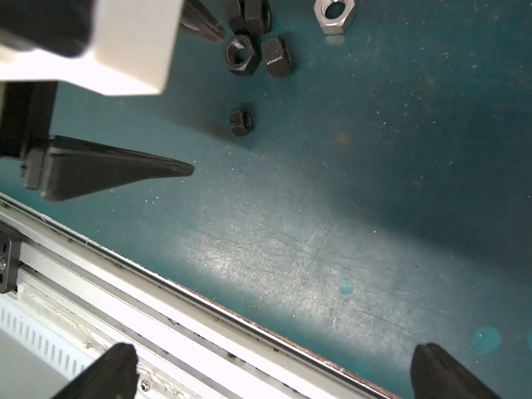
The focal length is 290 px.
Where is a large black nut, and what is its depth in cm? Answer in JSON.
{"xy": [241, 55], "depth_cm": 21.9}
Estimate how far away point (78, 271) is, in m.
0.292
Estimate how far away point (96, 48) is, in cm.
6.7
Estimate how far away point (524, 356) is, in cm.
16.8
